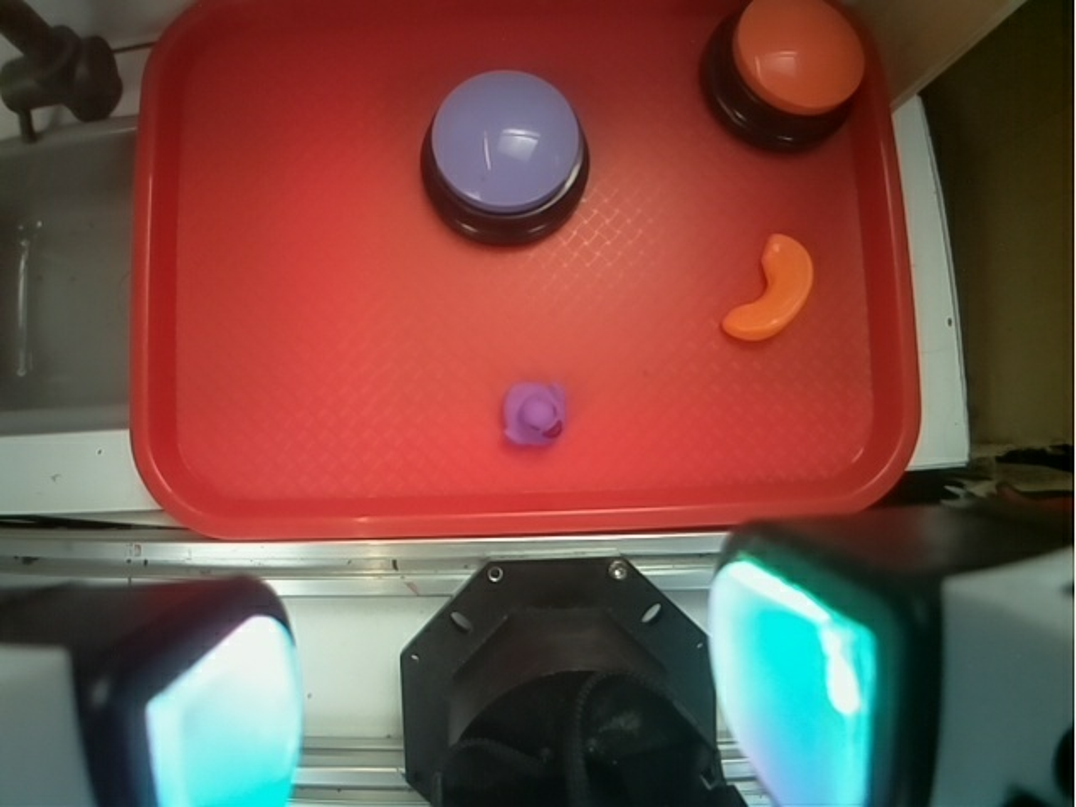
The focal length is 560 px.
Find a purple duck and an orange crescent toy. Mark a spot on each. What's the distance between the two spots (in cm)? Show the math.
Purple duck: pixel (535, 416), depth ~ 27.0 cm
Orange crescent toy: pixel (772, 291), depth ~ 28.1 cm
Gap across the image ~ 13.8 cm
Depth gap = 28.1 - 27.0 = 1.1 cm
Total distance = sqrt(gap across the image**2 + depth gap**2) = sqrt(13.8**2 + 1.1**2) = 13.8 cm
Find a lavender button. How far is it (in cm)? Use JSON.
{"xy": [506, 142], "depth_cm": 25.9}
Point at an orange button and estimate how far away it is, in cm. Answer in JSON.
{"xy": [799, 56], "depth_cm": 26.3}
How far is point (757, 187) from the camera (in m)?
0.294
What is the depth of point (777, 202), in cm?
29.4
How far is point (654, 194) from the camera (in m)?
0.293
